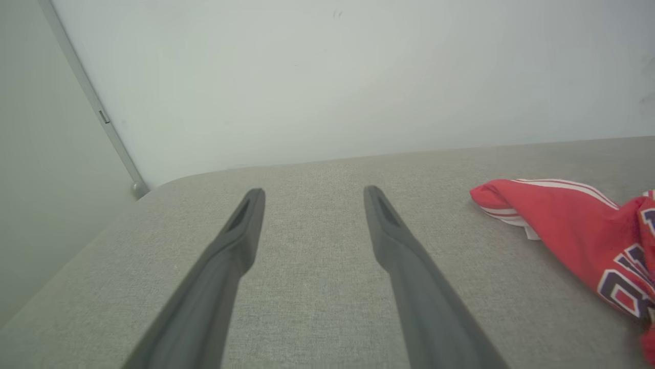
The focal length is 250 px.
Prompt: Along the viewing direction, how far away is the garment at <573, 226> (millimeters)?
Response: 200 millimeters, roughly.

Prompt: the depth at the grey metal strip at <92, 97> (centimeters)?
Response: The camera is 63.8 centimeters from the grey metal strip at <92, 97>.

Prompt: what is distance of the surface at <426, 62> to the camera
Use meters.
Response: It's about 0.566 meters away.

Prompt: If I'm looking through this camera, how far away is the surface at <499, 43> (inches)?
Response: I'd estimate 21.2 inches.

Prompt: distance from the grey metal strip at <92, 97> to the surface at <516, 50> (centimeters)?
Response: That's roughly 105.7 centimeters.

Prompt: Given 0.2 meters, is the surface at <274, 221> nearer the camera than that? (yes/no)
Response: No

